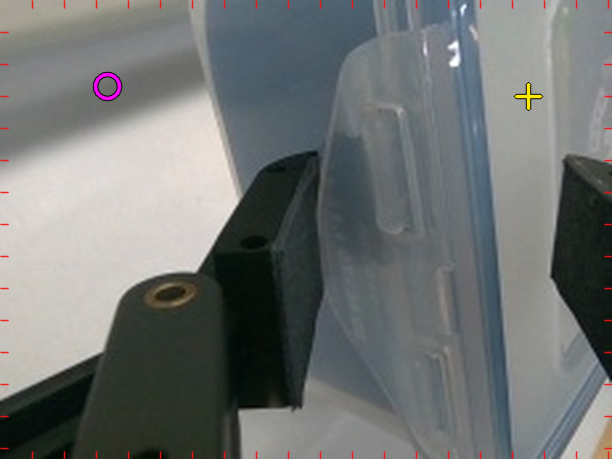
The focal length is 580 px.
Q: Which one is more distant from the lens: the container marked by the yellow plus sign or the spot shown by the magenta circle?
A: The spot shown by the magenta circle
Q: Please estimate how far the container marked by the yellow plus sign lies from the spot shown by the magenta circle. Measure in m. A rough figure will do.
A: 0.18 metres
